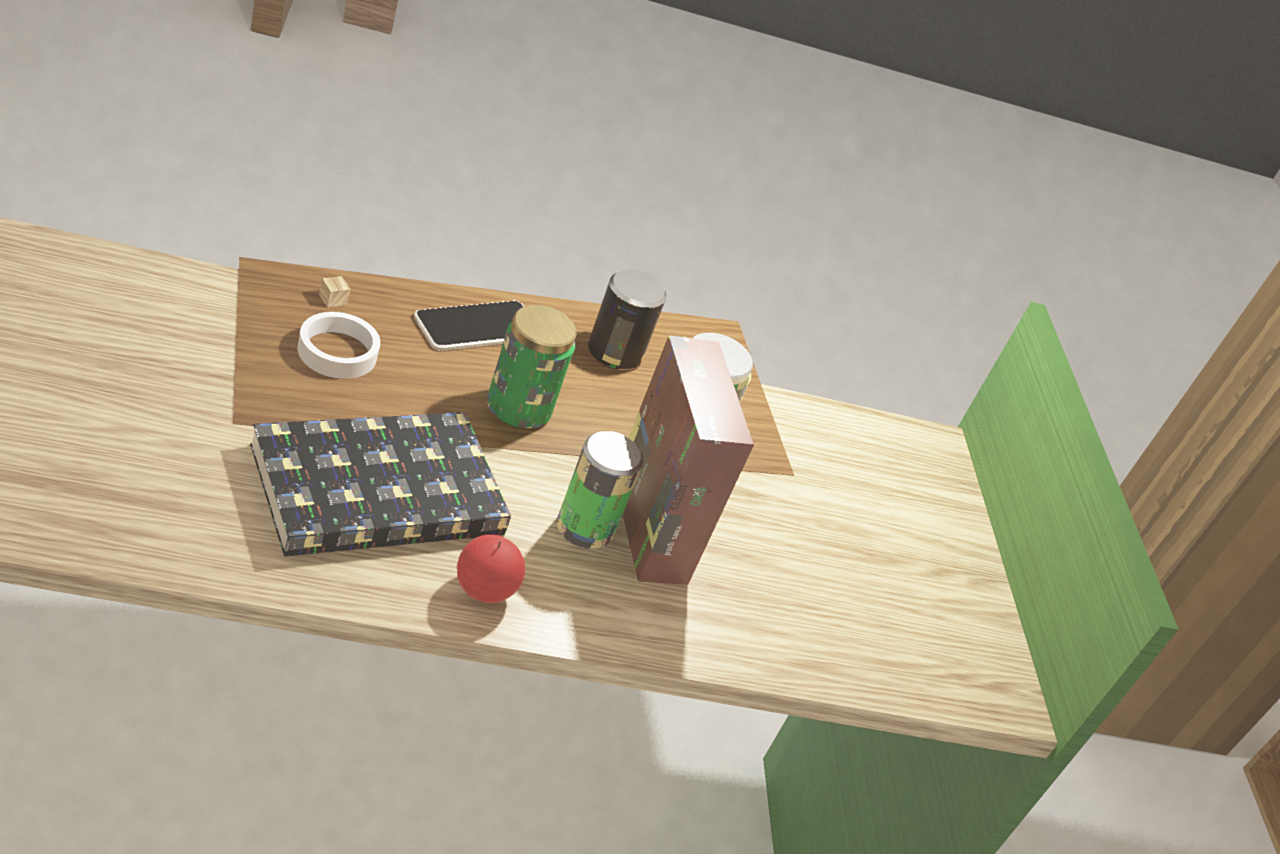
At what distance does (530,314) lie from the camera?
1.619 m

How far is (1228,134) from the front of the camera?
196.35 inches

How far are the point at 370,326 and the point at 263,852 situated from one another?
840mm

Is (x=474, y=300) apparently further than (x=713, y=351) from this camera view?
Yes

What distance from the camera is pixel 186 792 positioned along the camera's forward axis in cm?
207.6

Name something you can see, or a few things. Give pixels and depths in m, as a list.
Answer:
- can (599, 490): 1.494 m

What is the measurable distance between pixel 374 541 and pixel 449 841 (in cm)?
85.3

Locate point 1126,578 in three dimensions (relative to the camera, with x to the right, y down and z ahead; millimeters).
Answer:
(507, 158, 1482)

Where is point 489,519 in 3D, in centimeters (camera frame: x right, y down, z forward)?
(-15.9, 9.8, 150.5)

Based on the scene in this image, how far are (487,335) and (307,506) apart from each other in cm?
40.9

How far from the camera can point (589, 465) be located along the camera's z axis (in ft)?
4.872

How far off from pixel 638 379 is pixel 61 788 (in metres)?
1.025

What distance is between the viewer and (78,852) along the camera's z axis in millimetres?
1961

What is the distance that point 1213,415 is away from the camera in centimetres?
240.5

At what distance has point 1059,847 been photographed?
2.487 metres

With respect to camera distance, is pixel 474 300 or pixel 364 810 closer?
pixel 474 300

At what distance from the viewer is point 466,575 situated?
1421 mm

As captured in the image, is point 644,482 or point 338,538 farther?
point 644,482
